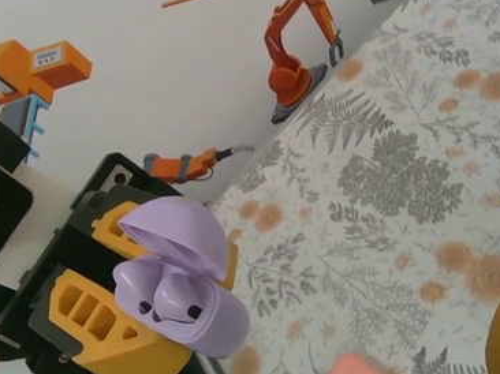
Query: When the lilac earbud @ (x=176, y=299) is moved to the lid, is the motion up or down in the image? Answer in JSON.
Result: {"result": "up"}
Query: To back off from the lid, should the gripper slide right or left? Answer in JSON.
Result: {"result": "right"}
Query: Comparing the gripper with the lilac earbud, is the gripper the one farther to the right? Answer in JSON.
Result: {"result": true}
